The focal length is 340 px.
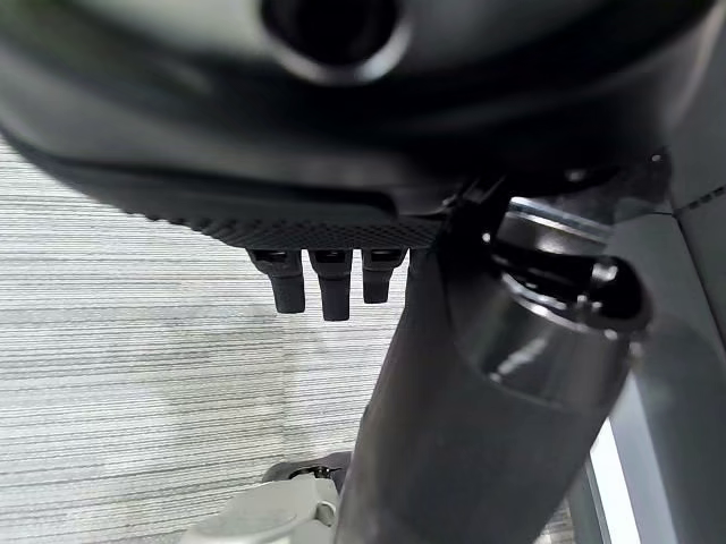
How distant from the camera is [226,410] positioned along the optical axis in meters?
0.552

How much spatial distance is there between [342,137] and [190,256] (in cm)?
63.2

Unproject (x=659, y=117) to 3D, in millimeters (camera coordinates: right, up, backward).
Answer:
(42, 25, -52)

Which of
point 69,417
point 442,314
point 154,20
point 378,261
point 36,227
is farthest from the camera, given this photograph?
point 36,227

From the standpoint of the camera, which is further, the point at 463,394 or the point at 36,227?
the point at 36,227

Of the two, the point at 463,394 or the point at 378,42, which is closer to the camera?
the point at 378,42

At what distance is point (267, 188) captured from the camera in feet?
0.207

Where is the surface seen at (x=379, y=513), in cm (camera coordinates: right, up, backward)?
(0.0, -5.7, -8.6)

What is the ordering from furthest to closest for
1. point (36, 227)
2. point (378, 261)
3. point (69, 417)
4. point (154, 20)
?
point (36, 227) > point (69, 417) > point (378, 261) > point (154, 20)

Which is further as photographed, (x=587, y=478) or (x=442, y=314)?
(x=587, y=478)

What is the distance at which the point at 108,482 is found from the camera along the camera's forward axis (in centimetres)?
49.1

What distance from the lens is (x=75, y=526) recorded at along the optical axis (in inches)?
18.43

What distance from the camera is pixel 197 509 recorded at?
0.511m

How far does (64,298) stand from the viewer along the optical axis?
0.534 meters

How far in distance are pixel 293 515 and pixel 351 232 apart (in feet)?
0.796

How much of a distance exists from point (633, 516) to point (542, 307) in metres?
0.658

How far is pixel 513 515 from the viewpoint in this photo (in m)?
0.069

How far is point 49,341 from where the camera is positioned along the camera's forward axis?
1.689 feet

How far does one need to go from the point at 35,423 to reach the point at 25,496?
0.098 m

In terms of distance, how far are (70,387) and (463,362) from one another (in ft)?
2.180

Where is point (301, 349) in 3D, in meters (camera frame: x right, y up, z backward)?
(-0.138, -0.114, -0.605)

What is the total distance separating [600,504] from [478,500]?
0.599m

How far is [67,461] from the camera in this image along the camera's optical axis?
484 mm
